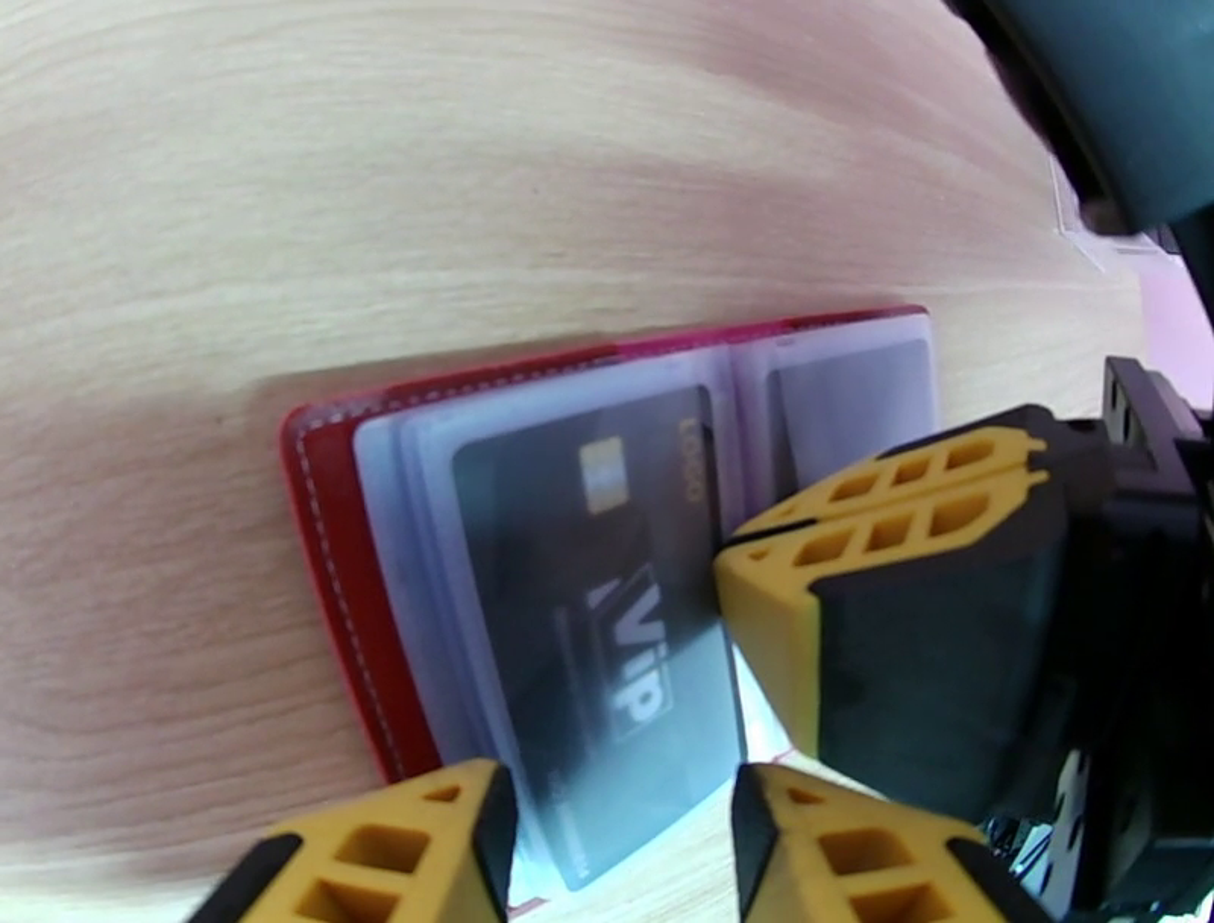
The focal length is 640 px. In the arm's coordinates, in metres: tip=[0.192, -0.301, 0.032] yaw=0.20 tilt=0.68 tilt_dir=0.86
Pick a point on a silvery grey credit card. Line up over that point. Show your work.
Silvery grey credit card: at (592, 607)
Going straight down, the gripper lands at: (577, 749)
Error right in the picture ≈ 0.004 m
Error up in the picture ≈ 0.026 m
Picture right, in the arm's axes = (cos(yaw), sin(yaw)) = (cos(0.20), sin(0.20)) = (0.980, 0.199)
Picture up, in the arm's axes = (-sin(yaw), cos(yaw)) = (-0.199, 0.980)
Move = error right × picture right + error up × picture up = 0.004 × (0.980, 0.199) + 0.026 × (-0.199, 0.980) = (-0.001, 0.026) m
Goal = tip + move = (0.192, -0.301) + (-0.001, 0.026) = (0.191, -0.275) m
Distance to move = √((-0.001)² + 0.026²) = 0.026 m
Already lined up (within 0.02 m)? 0.026 ≥ 0.02, so no
